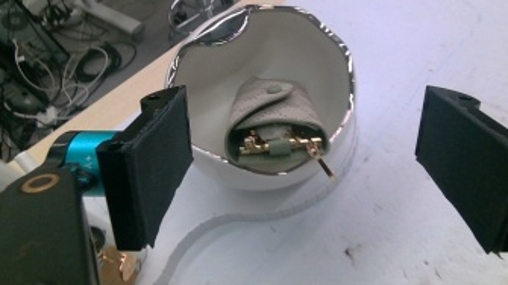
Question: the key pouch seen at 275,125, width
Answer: 5.4 centimetres

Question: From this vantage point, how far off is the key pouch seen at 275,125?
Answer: 19.4 centimetres

